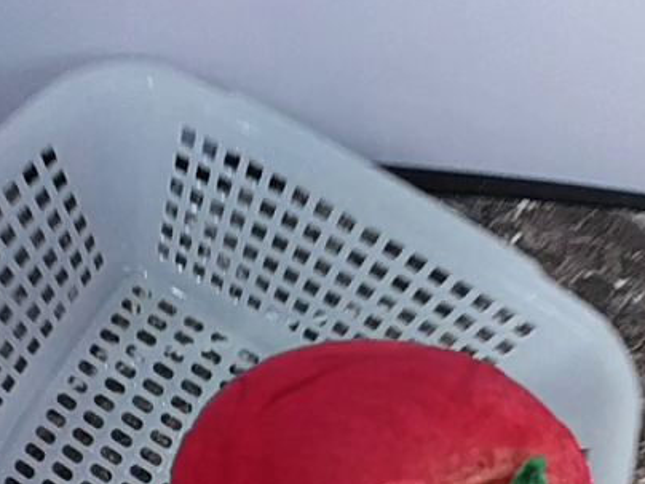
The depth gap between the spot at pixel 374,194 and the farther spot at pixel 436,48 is 8.2cm.
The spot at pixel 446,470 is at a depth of 5.7cm.
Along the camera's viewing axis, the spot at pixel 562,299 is 19.9cm out.
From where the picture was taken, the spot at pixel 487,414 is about 6.4cm away.
